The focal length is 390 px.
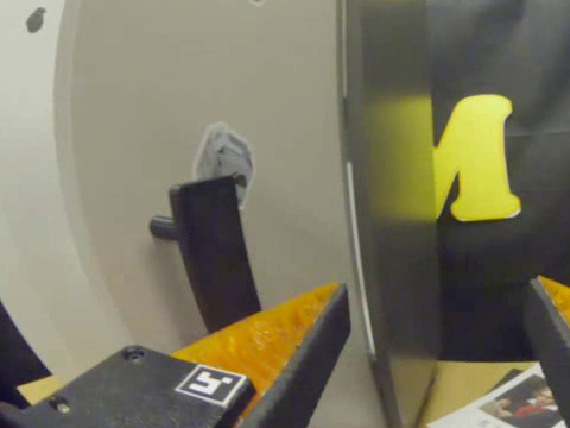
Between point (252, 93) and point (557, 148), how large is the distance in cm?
72.3

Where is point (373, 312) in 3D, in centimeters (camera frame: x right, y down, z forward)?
(7.7, 10.8, 35.0)

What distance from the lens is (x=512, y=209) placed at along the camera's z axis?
28.58 inches

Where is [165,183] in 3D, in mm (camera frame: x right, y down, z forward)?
(-54, -12, 165)

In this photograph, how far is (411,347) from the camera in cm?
45.2

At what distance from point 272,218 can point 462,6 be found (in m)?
0.770

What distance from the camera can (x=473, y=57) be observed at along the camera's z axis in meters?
0.681

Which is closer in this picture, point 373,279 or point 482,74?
point 373,279

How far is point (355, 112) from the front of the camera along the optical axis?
299 millimetres

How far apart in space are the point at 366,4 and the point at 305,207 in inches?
8.03

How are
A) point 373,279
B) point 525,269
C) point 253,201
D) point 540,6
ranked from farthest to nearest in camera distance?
point 525,269 → point 540,6 → point 373,279 → point 253,201

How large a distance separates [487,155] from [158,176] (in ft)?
2.475

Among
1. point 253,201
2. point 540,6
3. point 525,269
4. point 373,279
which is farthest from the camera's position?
point 525,269

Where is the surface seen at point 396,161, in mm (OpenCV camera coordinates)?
(114, -62, 378)

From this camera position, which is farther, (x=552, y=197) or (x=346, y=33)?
(x=552, y=197)

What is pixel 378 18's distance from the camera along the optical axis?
0.309 m

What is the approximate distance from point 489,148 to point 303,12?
644 millimetres

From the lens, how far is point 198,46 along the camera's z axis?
0.554ft

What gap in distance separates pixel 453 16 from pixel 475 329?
0.889 meters

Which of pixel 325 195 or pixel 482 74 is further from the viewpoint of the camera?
pixel 482 74

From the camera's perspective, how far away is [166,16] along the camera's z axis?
0.148 m

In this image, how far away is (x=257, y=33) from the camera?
203 millimetres

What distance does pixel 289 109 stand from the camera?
0.242m
